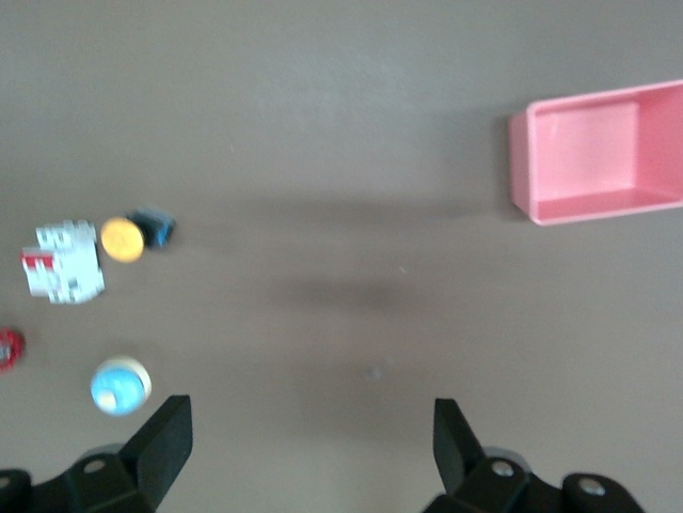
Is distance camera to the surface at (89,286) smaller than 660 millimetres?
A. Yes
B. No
A
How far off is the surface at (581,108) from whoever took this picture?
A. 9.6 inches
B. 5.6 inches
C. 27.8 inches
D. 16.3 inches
D
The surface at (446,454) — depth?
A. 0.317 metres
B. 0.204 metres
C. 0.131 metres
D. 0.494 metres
C
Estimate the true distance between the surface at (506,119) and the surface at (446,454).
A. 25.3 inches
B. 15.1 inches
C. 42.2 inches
B
